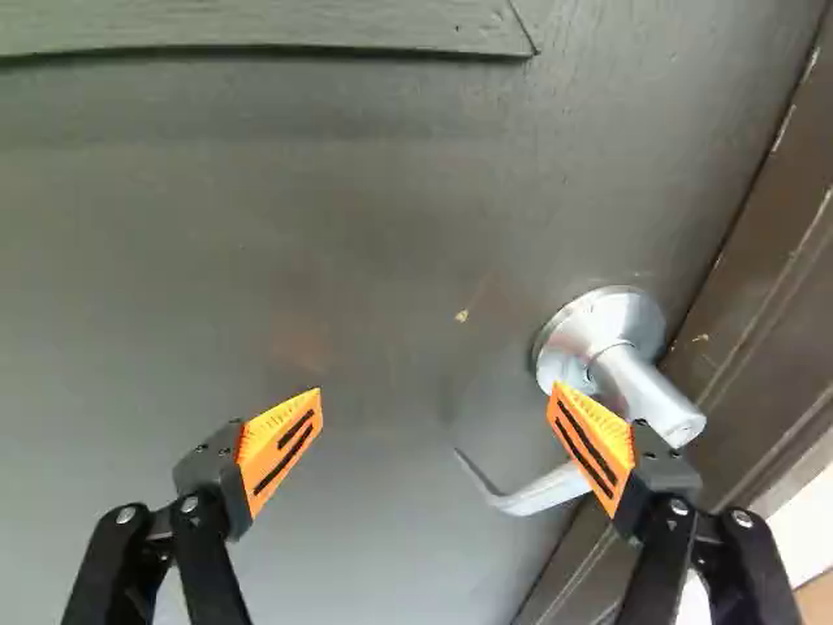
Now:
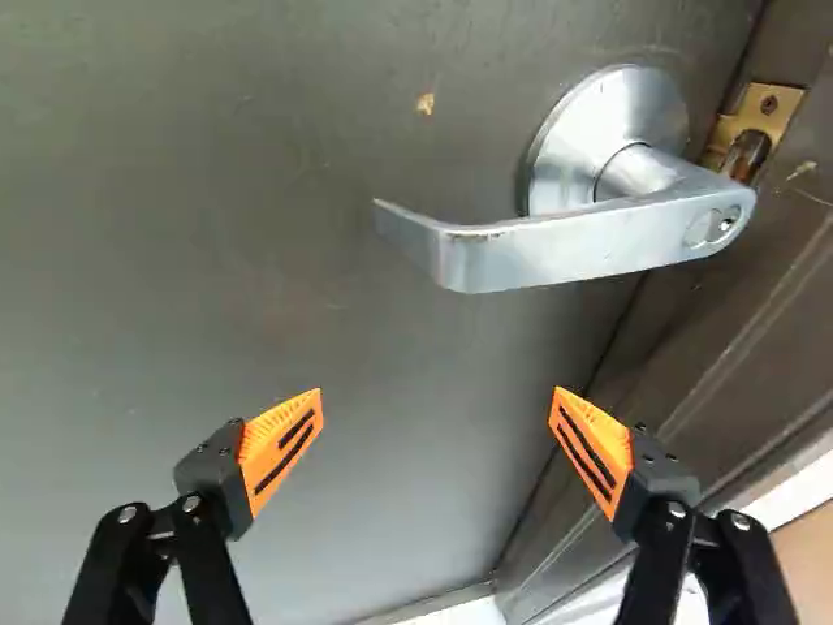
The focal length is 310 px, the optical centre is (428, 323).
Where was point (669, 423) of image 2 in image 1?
hidden
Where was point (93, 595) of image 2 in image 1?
on the gripper
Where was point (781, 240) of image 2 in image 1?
[692, 379]
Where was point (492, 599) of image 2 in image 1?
out of view
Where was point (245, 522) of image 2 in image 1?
on the gripper
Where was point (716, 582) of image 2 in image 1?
on the gripper
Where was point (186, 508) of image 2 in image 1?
on the gripper
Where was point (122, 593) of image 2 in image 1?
on the gripper
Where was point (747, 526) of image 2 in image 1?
on the gripper
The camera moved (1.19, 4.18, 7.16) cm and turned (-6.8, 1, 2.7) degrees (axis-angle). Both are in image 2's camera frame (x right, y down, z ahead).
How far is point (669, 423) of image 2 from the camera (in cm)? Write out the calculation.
Same point in image 1: hidden, so can't triangulate
Depth: about 21.0 cm
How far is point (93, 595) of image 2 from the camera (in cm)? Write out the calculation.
Same point in image 1: it moves with the camera, so can't triangulate
Depth: about 7.5 cm
